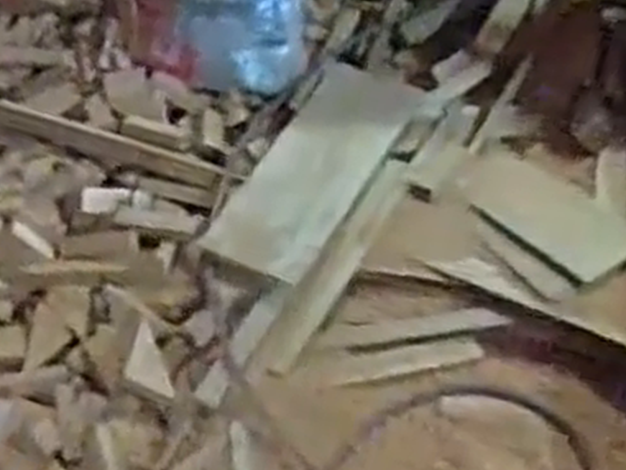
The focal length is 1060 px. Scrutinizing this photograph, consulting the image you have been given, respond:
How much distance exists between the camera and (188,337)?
61.17 inches

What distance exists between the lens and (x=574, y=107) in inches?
71.66

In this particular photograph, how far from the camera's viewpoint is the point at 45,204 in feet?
5.477

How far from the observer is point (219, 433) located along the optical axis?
1501 mm

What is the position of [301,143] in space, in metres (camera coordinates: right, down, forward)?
(-0.023, -0.145, 1.699)

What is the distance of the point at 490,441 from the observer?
1.517 m

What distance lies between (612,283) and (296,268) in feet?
1.513

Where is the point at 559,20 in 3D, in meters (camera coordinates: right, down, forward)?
(0.416, -0.368, 1.883)

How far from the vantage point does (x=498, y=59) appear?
6.171 feet

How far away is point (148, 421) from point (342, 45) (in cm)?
80.7

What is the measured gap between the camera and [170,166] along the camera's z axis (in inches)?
66.90

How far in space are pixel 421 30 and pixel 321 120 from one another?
32.6 centimetres

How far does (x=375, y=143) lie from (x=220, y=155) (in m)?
0.248

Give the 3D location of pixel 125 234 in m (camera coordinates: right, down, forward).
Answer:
(-0.297, -0.001, 1.641)

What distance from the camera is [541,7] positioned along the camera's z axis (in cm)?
189.4

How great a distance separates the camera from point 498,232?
66.96 inches
